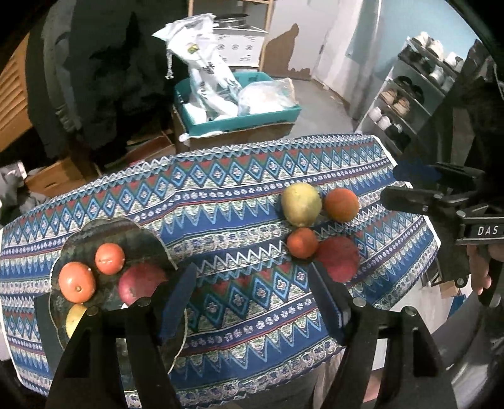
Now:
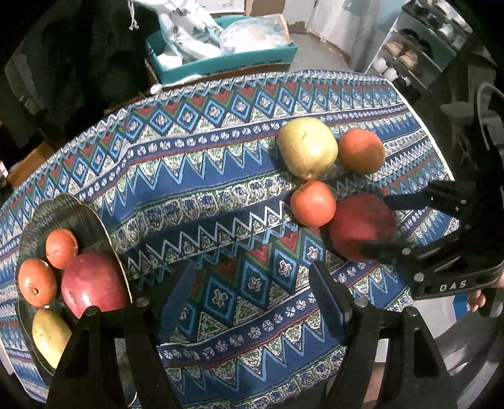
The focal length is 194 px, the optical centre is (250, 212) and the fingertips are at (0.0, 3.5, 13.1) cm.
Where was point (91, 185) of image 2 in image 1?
[137, 213]
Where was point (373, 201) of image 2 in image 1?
[348, 242]
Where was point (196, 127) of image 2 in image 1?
[223, 183]
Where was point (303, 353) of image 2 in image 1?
[293, 345]
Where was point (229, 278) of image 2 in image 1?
[245, 288]
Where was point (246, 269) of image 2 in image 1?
[256, 283]
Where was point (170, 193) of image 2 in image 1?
[207, 230]
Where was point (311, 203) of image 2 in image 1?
[301, 242]
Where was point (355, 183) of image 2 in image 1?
[335, 229]
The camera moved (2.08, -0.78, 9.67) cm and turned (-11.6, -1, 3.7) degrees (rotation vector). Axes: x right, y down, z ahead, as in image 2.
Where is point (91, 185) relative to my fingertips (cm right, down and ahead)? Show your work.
Match in image 1: (137, 213)
Lens distortion: too large to triangulate
Estimated depth ≈ 18.4 cm
Right of the camera ≈ -20.4 cm
Down from the camera ≈ -3.5 cm
From the fingertips = (right, down, depth) - fingertips = (-20.4, -3.5, 18.4) - (0.0, 3.5, 13.1) = (-20.4, -7.0, 5.3) cm
Between the fingers? no
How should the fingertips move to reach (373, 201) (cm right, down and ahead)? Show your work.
Match in image 1: (348, 242)
Lens distortion: too large to triangulate
Estimated depth ≈ 16.7 cm
Right of the camera ≈ 12.4 cm
Down from the camera ≈ -1.1 cm
From the fingertips = (right, down, depth) - fingertips = (12.4, -1.1, 16.7) - (0.0, 3.5, 13.1) = (12.4, -4.6, 3.6) cm
Between the fingers? no
